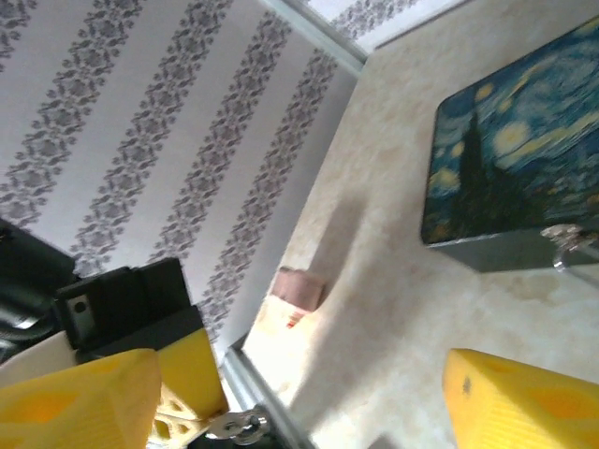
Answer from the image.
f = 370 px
please estimate depth for point (356, 40)
Give it in inches.

approx. 32.4 inches

Please tell me the depth of point (87, 187) as seen from the camera. Give it in inches.

approx. 26.1 inches

Which is nearest the camera out of point (429, 123) and point (455, 276)?

point (455, 276)

